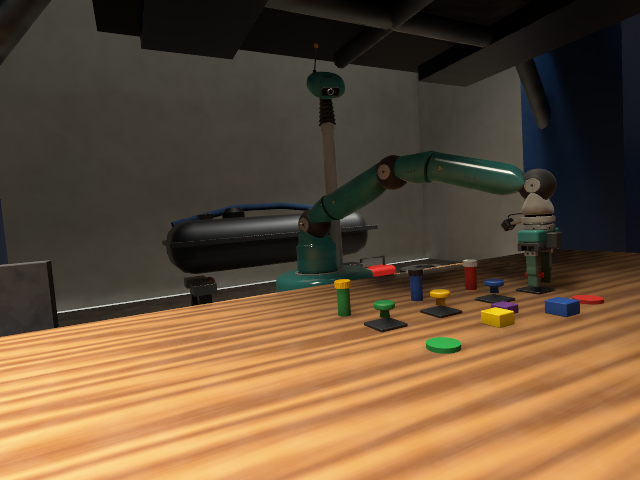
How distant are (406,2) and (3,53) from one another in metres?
1.607

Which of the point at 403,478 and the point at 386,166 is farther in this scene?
the point at 386,166

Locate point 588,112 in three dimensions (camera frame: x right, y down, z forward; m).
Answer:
(1.832, -0.870, 2.612)

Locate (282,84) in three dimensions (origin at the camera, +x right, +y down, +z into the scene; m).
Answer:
(-0.639, -2.649, 6.523)

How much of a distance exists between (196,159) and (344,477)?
611.0 cm

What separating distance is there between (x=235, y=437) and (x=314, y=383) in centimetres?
13.7

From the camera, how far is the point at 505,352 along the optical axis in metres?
0.557

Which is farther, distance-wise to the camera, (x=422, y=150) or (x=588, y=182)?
(x=422, y=150)

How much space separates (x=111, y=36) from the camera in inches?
211.78

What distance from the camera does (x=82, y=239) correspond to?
5.287 metres

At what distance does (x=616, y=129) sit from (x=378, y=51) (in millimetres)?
1630

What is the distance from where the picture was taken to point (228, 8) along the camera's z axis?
5.040 feet

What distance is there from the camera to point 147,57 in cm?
558.9

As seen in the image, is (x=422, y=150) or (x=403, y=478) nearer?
(x=403, y=478)

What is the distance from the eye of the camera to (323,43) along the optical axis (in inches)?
83.96

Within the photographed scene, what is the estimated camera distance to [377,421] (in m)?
0.398

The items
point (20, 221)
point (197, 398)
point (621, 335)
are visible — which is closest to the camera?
point (197, 398)

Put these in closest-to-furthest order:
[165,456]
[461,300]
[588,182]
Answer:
[165,456] → [461,300] → [588,182]

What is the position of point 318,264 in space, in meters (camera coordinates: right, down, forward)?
(-0.005, 0.087, 1.360)

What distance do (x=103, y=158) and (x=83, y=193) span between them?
55.8 centimetres

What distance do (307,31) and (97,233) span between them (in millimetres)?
4663

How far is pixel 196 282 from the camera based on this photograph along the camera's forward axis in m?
3.448

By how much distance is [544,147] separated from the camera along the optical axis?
2.906 meters
